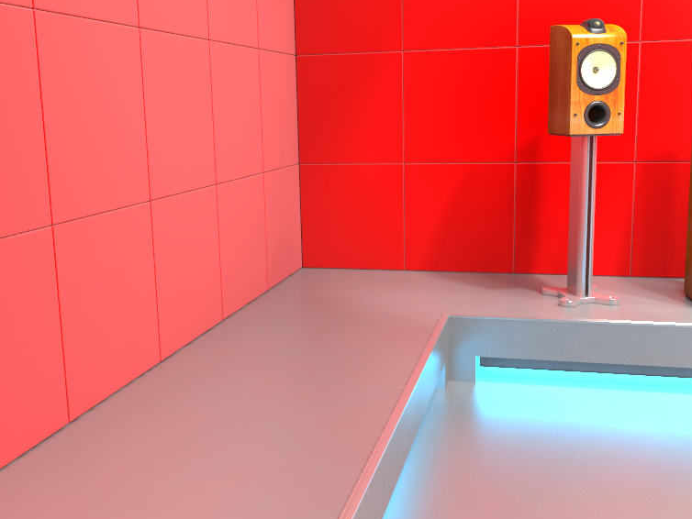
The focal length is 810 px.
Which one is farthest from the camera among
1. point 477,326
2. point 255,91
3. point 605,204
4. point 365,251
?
point 365,251

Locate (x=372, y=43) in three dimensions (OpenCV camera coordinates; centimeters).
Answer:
(12, -97, 365)

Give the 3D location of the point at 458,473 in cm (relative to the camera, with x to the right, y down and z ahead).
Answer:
(31, 60, 228)

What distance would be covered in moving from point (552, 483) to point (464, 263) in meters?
1.64

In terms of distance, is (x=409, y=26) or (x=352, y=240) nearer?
(x=409, y=26)

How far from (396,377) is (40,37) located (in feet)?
4.22

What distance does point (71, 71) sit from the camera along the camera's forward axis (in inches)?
78.5

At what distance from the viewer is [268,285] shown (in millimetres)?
3460

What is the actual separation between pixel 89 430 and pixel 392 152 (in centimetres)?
213

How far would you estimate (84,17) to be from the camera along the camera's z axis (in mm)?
2050

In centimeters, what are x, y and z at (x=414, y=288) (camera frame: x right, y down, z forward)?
(29, 12, 344)

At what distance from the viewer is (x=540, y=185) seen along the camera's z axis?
3592 mm

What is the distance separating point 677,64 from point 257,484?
8.60ft

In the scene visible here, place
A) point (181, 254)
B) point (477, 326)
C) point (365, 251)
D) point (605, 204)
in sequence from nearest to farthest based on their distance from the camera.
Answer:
point (181, 254), point (477, 326), point (605, 204), point (365, 251)

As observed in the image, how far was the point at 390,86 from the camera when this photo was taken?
144 inches

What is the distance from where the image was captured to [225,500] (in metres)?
1.62

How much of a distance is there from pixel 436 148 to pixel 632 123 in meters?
0.84

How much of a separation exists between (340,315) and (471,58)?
1.35 meters

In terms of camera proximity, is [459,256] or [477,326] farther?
[459,256]

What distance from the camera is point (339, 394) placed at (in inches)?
86.5

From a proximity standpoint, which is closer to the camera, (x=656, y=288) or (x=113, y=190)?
(x=113, y=190)

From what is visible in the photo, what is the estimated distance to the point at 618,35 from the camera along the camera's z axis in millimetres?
2924

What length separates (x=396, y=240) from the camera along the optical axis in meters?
3.80
